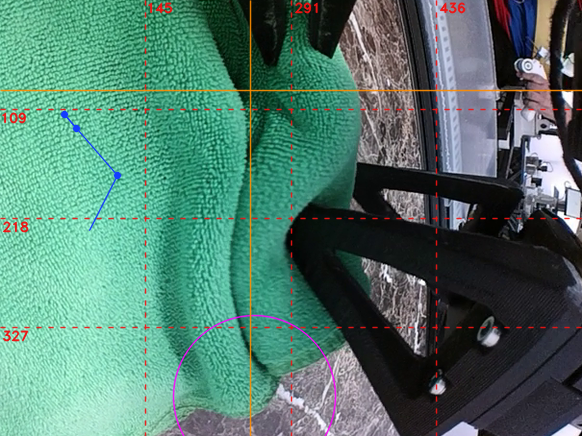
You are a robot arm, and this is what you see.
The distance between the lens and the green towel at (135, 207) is 8.3 cm.
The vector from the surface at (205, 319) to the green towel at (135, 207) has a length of 3.6 cm.
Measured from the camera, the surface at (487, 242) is 7.0 cm away.
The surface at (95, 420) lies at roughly 7.8 cm from the camera.
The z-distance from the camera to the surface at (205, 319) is 8.8 cm.
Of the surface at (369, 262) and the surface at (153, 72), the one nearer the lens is the surface at (153, 72).
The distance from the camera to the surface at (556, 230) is 8.3 cm.
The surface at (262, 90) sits 9.0 cm from the camera.
